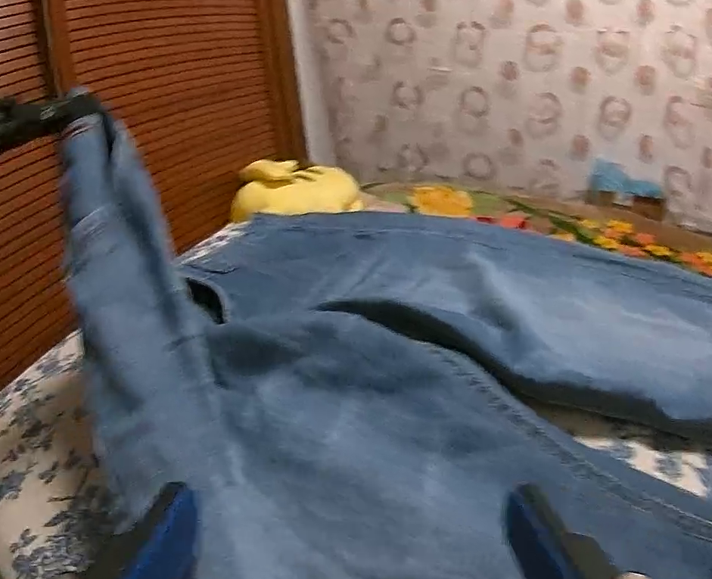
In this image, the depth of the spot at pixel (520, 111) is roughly 1.89 metres.
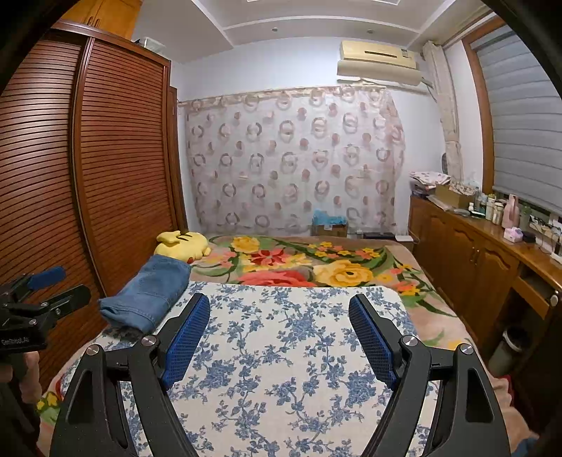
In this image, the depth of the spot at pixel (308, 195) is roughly 1.81 metres.
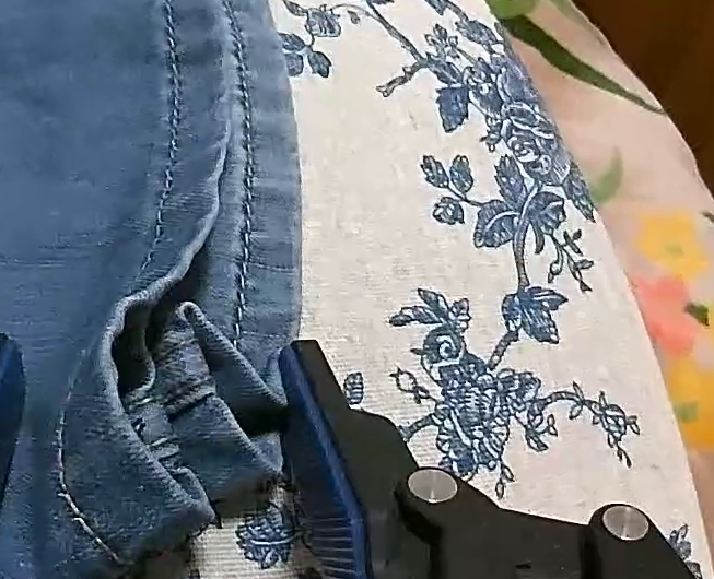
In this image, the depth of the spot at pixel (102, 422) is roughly 0.10 metres.
